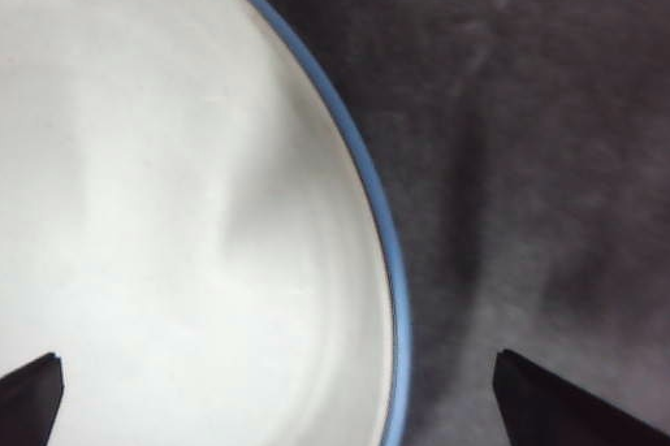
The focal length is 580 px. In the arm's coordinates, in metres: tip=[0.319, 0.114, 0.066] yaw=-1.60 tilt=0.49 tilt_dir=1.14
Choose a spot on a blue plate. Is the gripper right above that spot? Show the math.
Blue plate: pixel (377, 233)
Going straight down, the gripper lands at: (336, 324)
Offset right in the picture ≈ 0.010 m
Offset up in the picture ≈ 0.025 m
Picture right, in the arm's axes = (cos(yaw), sin(yaw)) = (cos(-1.60), sin(-1.60)) = (-0.029, -1.000)
Picture up, in the arm's axes = (-sin(yaw), cos(yaw)) = (1.000, -0.029)
Move = offset right × picture right + offset up × picture up = 0.010 × (-0.029, -1.000) + 0.025 × (1.000, -0.029) = (0.025, -0.011) m
Target = tip + move = (0.319, 0.114) + (0.025, -0.011) = (0.344, 0.103) m
Length of the move = √(0.025² + (-0.011)²) = 0.027 m
Lined up (within 0.02 m)? 0.027 ≥ 0.02, so no
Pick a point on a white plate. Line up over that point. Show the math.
White plate: pixel (111, 178)
Going straight down, the gripper lands at: (336, 324)
Offset right in the picture ≈ -0.074 m
Offset up in the picture ≈ 0.034 m
Picture right, in the arm's axes = (cos(yaw), sin(yaw)) = (cos(-1.60), sin(-1.60)) = (-0.029, -1.000)
Picture up, in the arm's axes = (-sin(yaw), cos(yaw)) = (1.000, -0.029)
Move = offset right × picture right + offset up × picture up = -0.074 × (-0.029, -1.000) + 0.034 × (1.000, -0.029) = (0.036, 0.073) m
Target = tip + move = (0.319, 0.114) + (0.036, 0.073) = (0.355, 0.187) m
Length of the move = √(0.036² + 0.073²) = 0.081 m
Lined up before moving (within 0.02 m)? 0.081 ≥ 0.02, so no
